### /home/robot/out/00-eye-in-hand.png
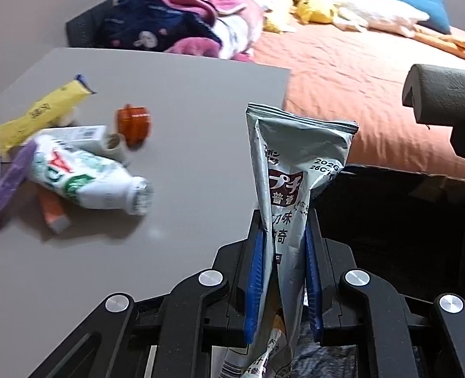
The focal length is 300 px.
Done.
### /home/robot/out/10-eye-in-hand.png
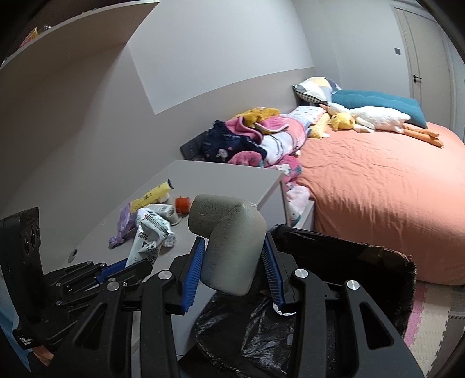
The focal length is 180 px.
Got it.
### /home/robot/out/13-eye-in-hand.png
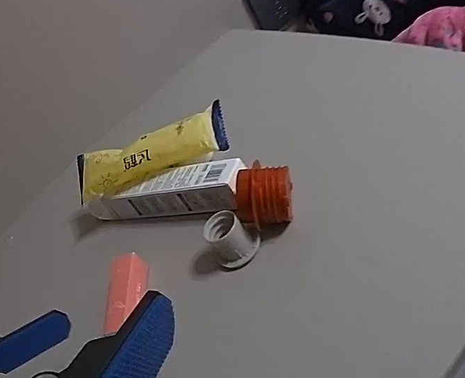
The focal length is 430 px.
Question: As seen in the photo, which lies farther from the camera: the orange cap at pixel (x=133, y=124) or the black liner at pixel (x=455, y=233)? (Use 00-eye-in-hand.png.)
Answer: The black liner

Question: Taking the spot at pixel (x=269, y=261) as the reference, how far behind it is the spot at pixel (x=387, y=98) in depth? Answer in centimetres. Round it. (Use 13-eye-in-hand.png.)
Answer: Approx. 5 centimeters

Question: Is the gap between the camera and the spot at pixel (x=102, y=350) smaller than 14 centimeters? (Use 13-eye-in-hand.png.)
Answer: Yes

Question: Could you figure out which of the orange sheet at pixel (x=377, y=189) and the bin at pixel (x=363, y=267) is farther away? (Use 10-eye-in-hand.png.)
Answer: The orange sheet

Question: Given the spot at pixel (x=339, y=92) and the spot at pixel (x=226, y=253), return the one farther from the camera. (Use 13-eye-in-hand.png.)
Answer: The spot at pixel (x=339, y=92)

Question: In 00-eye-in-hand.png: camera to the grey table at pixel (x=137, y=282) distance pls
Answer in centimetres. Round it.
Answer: Approx. 23 centimeters

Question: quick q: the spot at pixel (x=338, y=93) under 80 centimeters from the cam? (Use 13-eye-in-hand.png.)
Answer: Yes

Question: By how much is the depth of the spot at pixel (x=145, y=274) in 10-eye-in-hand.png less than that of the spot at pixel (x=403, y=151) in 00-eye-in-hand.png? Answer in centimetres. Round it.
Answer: 64 centimeters

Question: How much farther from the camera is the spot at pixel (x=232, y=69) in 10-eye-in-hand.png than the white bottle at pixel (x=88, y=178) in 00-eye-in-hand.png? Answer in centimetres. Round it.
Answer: 60 centimeters

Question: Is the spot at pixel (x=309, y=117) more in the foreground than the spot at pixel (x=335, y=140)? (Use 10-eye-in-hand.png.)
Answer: No

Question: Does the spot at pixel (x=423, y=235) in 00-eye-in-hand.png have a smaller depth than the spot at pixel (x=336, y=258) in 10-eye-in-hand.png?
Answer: No

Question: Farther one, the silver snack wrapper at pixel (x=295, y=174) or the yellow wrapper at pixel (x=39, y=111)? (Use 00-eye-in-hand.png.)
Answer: The yellow wrapper

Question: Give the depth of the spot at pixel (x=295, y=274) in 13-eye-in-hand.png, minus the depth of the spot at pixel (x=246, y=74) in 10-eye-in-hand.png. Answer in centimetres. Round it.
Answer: -70 centimeters

